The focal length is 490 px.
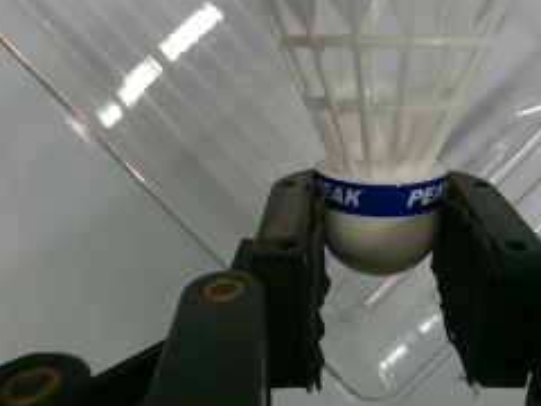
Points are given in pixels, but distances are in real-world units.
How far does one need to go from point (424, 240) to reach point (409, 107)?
0.029 meters

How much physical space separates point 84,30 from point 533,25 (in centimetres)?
18.2

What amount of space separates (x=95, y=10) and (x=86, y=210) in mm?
78

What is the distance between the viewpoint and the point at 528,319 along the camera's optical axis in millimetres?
71

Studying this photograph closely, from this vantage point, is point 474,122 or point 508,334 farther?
point 474,122

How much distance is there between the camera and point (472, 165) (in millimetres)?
194

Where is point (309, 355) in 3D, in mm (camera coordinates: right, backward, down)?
(7, -80, 25)

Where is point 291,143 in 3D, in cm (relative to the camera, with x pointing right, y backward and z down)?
(0.9, -19.6, -2.4)

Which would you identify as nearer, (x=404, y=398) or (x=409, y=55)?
(x=409, y=55)

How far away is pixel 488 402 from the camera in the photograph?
19.8 centimetres

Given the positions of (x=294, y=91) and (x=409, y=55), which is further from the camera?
(x=294, y=91)

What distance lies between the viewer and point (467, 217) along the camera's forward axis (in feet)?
0.276

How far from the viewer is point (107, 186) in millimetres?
199

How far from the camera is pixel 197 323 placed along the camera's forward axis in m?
0.066

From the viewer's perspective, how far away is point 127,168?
198mm

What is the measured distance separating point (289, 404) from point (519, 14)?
0.188 meters

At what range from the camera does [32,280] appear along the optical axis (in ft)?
0.660

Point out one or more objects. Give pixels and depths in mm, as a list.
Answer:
- white shuttlecock [382, 118]: 83 mm
